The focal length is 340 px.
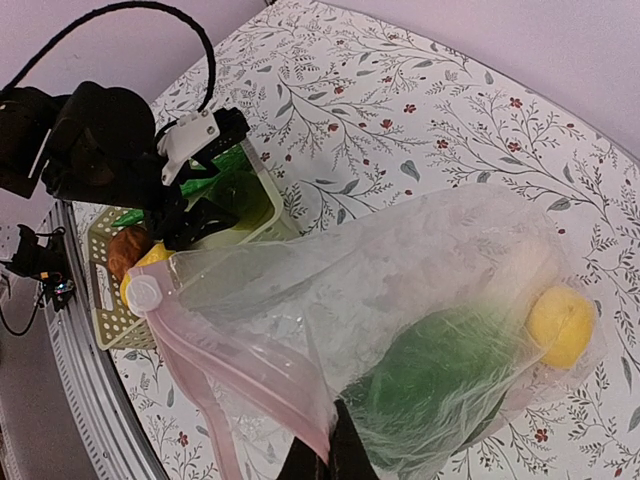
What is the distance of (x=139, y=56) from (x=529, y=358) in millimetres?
862

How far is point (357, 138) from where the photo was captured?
0.432 m

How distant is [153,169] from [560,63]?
0.484 m

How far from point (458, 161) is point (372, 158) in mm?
106

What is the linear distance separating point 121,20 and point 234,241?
57.2 centimetres

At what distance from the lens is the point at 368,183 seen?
0.402 meters

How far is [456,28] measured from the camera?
0.415 metres

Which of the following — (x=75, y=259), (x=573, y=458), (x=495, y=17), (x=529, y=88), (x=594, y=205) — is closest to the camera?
(x=573, y=458)

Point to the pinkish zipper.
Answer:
(241, 373)

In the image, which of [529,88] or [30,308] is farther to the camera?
[30,308]

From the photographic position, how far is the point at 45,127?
205 millimetres

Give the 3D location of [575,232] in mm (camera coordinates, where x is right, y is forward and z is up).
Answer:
(273, 296, 6)

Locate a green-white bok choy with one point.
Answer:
(450, 380)

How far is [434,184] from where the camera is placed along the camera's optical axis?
37.2 cm

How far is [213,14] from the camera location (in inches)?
26.08

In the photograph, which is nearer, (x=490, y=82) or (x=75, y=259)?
(x=490, y=82)

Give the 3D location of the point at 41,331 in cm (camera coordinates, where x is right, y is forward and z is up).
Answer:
(-58.1, 52.3, -19.4)

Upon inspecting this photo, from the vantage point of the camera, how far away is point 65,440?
406 millimetres

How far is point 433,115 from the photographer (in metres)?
0.408

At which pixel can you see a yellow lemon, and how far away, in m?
[560, 324], 0.225 m
